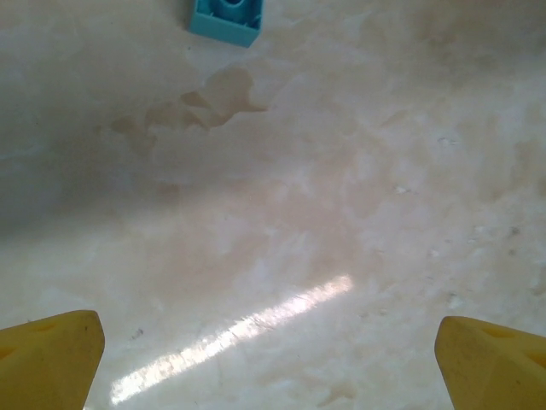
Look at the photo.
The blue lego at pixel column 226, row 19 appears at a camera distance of 160 mm.
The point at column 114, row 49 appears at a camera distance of 156 mm.
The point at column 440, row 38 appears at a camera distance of 228 mm.
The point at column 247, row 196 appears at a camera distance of 184 mm.
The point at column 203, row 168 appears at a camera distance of 174 mm.
